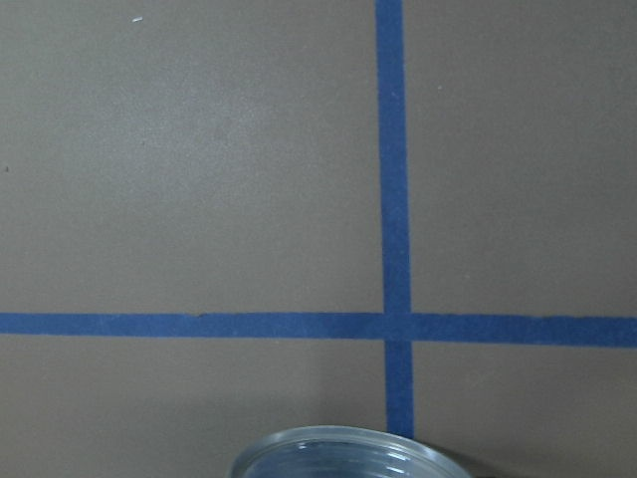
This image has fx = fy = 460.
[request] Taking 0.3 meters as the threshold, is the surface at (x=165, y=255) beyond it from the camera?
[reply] No
